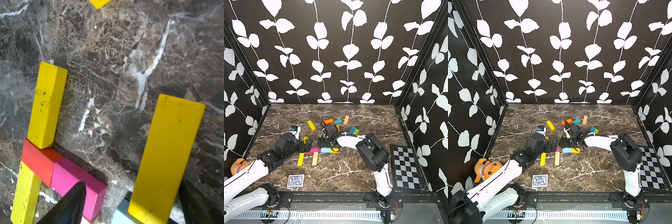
the loose yellow bar @ (167,159) sideways correction (centimetres; use signs: + is right)	+2.4
